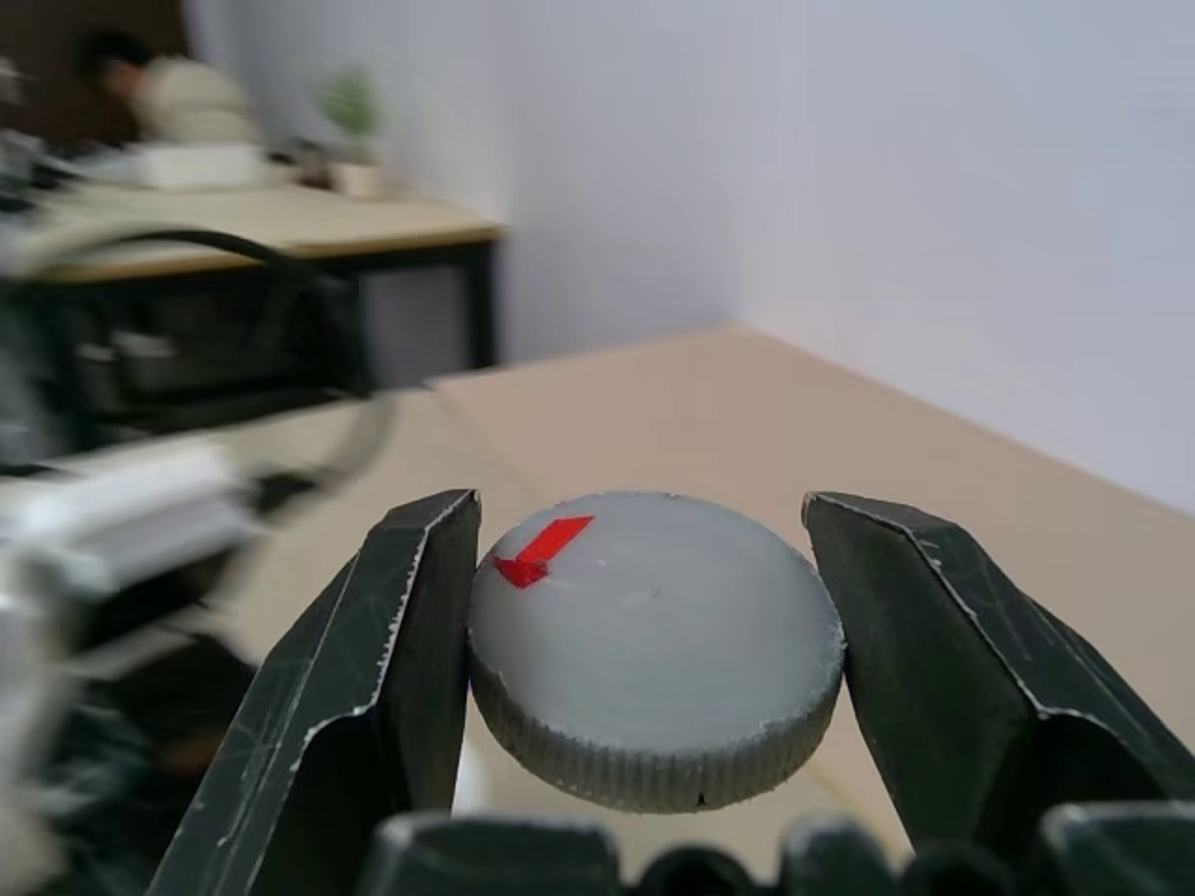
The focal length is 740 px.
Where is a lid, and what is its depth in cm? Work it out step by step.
Pixel: (654, 643)
Edges: (470, 645), (843, 661)
Span in the image = √((843 − 470)² + (661 − 645)²) = 373 px
Physical span ≈ 4.3 cm
Depth = focal length × physical span ÷ span in the image = 740 × 4.3 ÷ 373 = 8.5 cm
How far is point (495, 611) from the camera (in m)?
0.090
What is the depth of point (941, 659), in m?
0.069
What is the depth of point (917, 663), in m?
0.073
